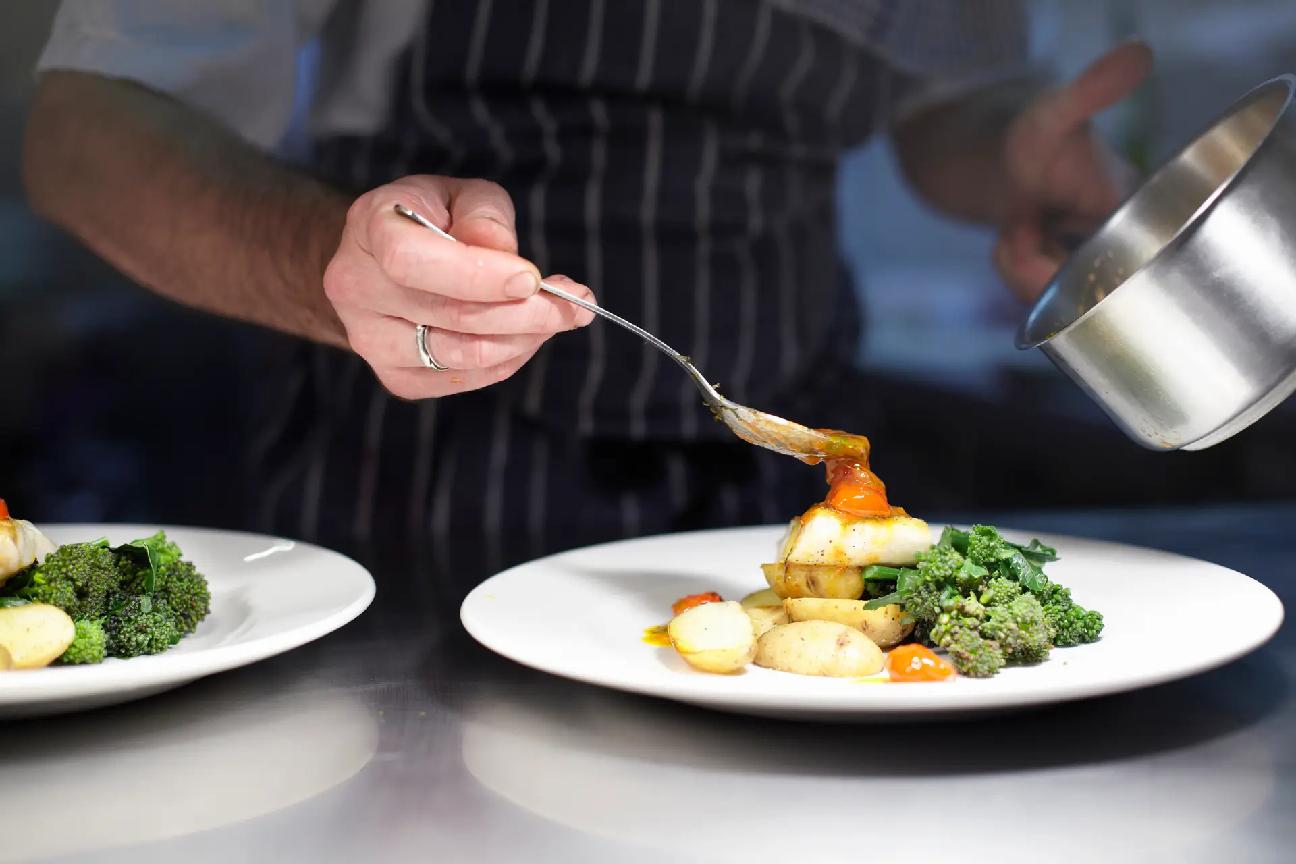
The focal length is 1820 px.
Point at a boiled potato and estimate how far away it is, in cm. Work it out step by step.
Location: (853, 617)
Edge pixels: (783, 601), (912, 630)
Span in the image = sqrt((912 - 783)**2 + (630 - 601)**2) = 132 px
Real span ~ 4.7 cm
Distance from the camera = focal length * real span / span in the image = 1820 * 4.7 / 132 = 64.8 cm
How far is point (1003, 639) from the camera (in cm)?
60.6
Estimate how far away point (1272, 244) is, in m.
0.651
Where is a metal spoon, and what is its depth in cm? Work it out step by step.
Location: (718, 406)
Edge pixels: (395, 208), (854, 452)
Span in the image = sqrt((854 - 395)**2 + (452 - 208)**2) = 520 px
Real span ~ 20.1 cm
Distance from the camera = focal length * real span / span in the image = 1820 * 20.1 / 520 = 70.3 cm
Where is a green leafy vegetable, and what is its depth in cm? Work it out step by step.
Location: (988, 600)
Edge pixels: (866, 572), (1099, 628)
Span in the image = sqrt((1099 - 866)**2 + (628 - 572)**2) = 240 px
Real span ~ 8.3 cm
Distance from the camera = focal length * real span / span in the image = 1820 * 8.3 / 240 = 62.9 cm
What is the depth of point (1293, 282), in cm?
65.2
